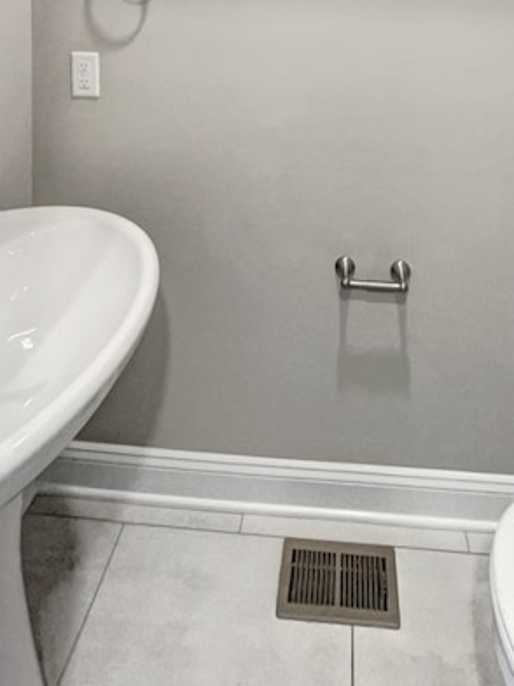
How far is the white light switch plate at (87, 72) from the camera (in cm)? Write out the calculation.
Opposite edges: (85, 51), (85, 98)
True span ~ 11.8 cm
Apparent span = 98 - 51 = 47 px
Focal length ~ 710 px
Depth = focal length * true span / apparent span = 710 * 11.8 / 47 = 178.3 cm
